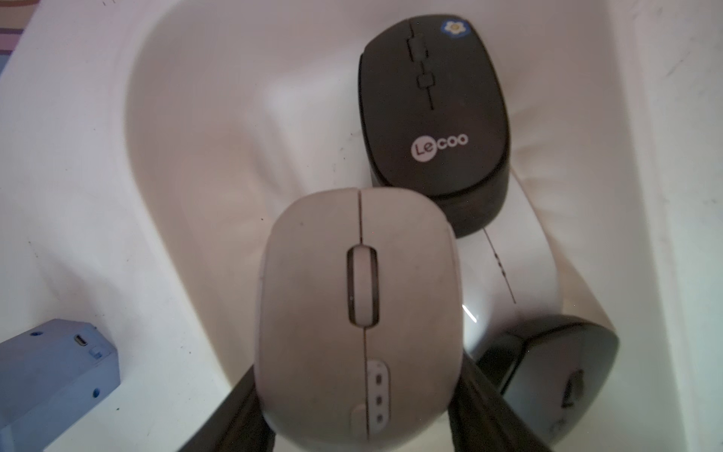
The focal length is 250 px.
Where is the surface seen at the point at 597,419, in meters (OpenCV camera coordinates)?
(0.115, 0.091, 0.123)

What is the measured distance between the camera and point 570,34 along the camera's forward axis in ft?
0.278

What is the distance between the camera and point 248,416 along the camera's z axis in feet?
0.228

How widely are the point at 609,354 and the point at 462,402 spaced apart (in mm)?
75

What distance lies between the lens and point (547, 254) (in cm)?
12.3

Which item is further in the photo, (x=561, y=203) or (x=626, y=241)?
(x=561, y=203)

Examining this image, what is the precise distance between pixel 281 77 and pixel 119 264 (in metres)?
0.150

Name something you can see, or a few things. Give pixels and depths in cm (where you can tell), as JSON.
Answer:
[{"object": "black Lecoo mouse", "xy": [433, 117], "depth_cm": 9.6}, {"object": "light grey mouse", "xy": [360, 313]}, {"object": "white storage box", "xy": [176, 157]}, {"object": "silvery mouse", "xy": [509, 274], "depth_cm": 12.0}]

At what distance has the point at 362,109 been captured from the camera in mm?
112

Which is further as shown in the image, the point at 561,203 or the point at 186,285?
the point at 561,203

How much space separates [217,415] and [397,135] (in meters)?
0.100

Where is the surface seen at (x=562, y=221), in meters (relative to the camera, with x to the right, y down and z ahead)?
(0.091, 0.000, 0.116)

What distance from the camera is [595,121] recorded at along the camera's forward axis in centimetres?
8.8

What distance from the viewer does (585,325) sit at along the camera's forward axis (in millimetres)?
102

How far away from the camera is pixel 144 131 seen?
89 millimetres

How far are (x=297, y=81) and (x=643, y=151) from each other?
145 millimetres

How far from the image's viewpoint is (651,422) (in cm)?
10.2
